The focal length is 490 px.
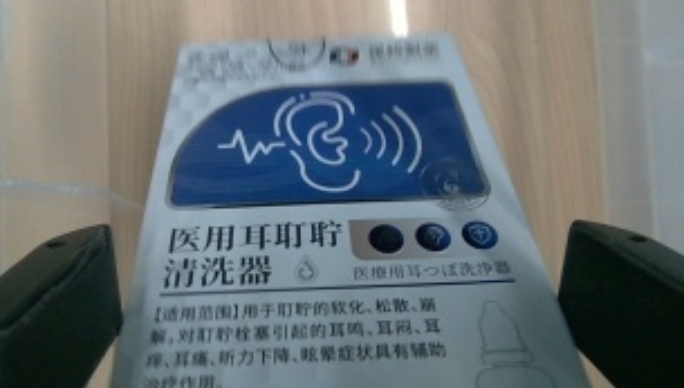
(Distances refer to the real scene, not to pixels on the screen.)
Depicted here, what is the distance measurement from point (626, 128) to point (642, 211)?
0.119 ft

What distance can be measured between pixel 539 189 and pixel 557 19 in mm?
74

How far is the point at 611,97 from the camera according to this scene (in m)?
0.221

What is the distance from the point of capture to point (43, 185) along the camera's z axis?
16.5 centimetres

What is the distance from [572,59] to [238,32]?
141 mm

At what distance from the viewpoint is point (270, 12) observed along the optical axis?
0.188 m

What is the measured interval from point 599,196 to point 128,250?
19.2cm

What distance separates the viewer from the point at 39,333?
59 millimetres

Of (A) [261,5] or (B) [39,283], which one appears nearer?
(B) [39,283]

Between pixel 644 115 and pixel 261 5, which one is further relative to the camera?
pixel 644 115

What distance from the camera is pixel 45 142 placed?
0.166 metres

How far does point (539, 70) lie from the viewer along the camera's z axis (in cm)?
21.4

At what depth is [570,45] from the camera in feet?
0.716

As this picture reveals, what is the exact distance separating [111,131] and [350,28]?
0.329ft

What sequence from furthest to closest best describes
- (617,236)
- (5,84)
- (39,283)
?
(5,84)
(617,236)
(39,283)

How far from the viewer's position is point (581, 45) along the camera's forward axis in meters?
0.220

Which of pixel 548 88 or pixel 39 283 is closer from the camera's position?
pixel 39 283

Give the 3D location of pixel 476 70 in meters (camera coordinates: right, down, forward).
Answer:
(0.054, -0.050, 0.207)

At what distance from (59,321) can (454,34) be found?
0.606ft

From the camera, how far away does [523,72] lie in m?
0.212

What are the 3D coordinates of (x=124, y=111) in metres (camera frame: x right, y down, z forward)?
(-0.080, -0.031, 0.173)

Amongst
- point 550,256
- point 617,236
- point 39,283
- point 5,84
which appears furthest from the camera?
point 550,256

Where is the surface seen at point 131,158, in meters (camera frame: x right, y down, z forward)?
(-0.077, -0.013, 0.173)
